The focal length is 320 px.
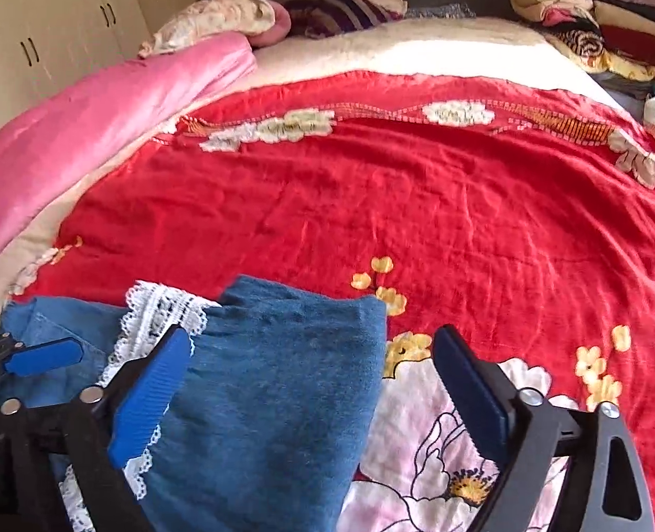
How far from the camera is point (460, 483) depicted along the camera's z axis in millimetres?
124

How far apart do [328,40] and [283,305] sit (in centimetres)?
124.3

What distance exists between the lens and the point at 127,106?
595mm

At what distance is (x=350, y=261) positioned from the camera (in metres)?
0.24

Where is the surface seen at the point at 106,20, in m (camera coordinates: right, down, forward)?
(-1.769, -1.959, 1.556)

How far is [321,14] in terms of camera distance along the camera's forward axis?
1.11 metres

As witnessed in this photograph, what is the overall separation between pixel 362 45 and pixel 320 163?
801 millimetres

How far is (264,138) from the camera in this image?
0.41 meters

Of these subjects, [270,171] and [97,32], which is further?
[97,32]

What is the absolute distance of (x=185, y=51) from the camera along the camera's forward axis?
28.12 inches

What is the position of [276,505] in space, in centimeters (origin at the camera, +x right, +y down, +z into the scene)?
(-2.2, 11.6, 12.2)

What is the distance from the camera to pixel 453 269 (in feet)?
0.71

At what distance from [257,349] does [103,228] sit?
304 mm

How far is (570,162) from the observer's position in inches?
9.25

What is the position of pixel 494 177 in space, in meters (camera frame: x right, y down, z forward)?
(0.158, -0.080, 0.267)

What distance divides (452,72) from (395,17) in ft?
3.41

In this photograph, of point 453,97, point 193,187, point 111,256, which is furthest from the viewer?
point 453,97

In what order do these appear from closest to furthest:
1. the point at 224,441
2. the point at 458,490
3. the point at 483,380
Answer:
the point at 483,380 → the point at 458,490 → the point at 224,441

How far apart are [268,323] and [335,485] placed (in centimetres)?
10.1

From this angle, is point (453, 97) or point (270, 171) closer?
point (270, 171)

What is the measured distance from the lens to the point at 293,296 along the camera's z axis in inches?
7.98

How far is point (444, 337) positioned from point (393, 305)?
0.328ft

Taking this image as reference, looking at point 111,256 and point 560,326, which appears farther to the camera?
point 111,256
